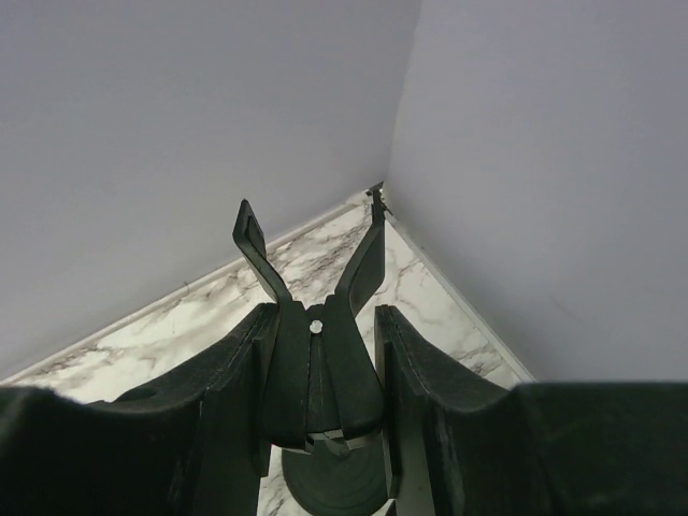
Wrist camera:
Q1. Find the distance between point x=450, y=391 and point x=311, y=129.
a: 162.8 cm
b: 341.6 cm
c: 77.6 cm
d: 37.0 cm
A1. d

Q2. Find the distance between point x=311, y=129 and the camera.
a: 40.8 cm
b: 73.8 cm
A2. a

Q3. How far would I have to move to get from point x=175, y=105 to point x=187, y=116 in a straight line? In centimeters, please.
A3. 1.4 cm

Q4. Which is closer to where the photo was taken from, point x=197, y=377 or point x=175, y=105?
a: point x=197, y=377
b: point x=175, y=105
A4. a

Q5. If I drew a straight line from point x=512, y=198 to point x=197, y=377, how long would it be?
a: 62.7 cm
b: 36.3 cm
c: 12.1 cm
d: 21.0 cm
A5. b

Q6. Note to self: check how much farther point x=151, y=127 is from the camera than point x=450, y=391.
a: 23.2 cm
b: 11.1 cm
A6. a

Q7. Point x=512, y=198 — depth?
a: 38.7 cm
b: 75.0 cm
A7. a

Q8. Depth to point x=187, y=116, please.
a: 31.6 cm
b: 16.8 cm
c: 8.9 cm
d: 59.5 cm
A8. a

